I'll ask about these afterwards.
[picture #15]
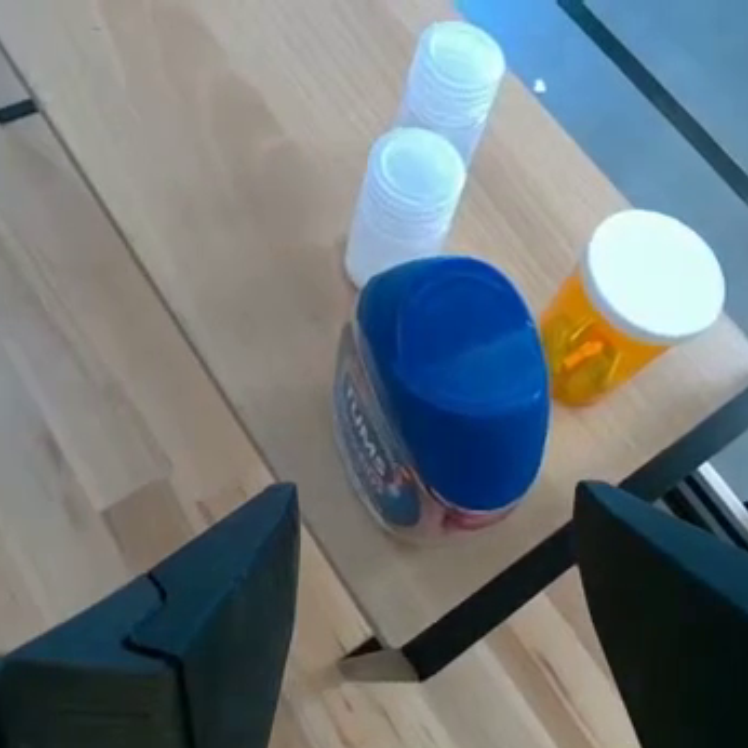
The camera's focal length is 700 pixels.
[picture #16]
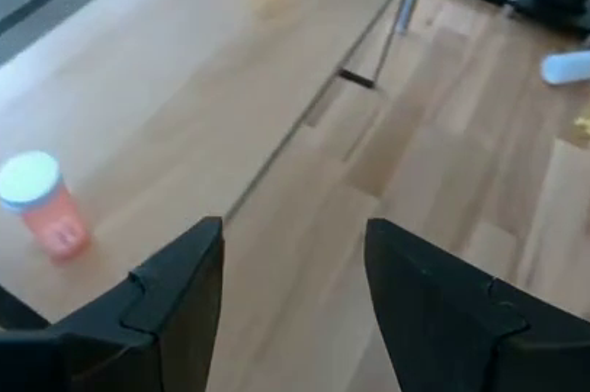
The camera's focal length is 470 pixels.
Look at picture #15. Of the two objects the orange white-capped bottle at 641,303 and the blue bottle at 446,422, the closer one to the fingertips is the blue bottle.
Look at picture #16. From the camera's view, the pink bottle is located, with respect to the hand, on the left.
